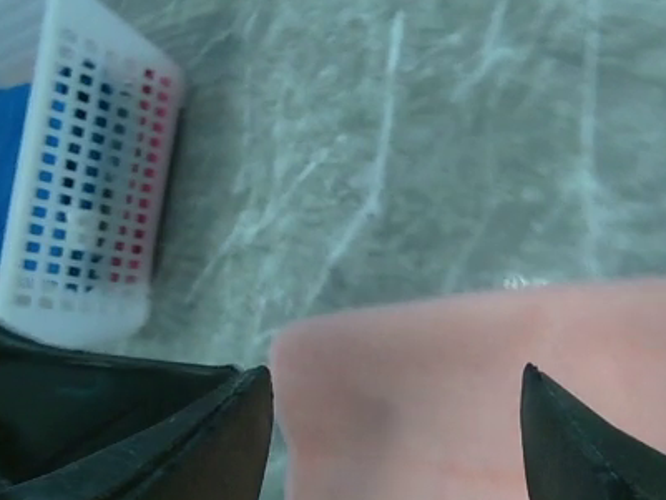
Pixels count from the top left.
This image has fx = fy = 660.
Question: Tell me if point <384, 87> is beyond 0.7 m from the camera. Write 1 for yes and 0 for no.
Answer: 0

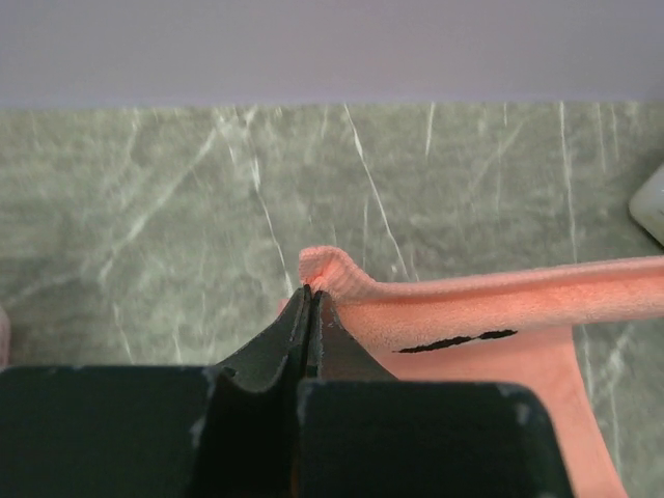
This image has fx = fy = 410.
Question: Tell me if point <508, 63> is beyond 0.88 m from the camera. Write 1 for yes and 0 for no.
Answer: 0

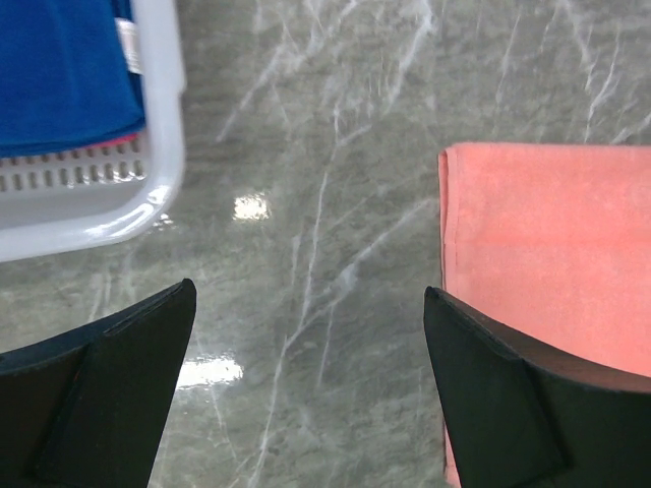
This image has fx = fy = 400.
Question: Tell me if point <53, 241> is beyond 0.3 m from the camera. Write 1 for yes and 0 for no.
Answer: 0

